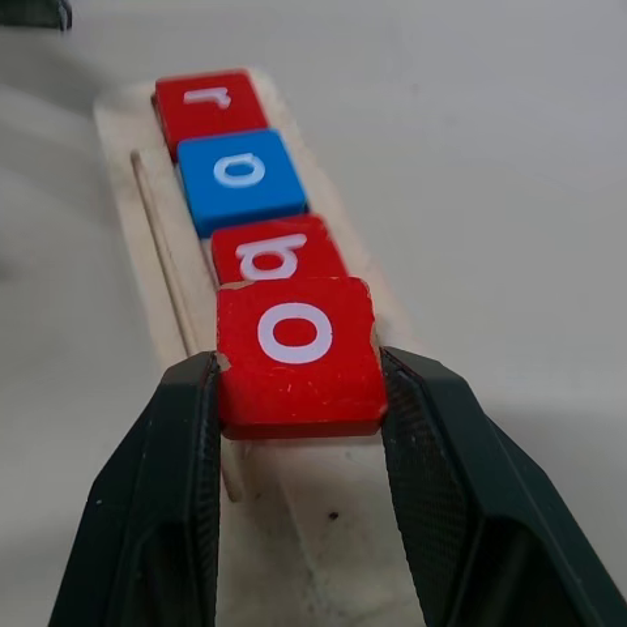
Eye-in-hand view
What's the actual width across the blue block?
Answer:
2.7 centimetres.
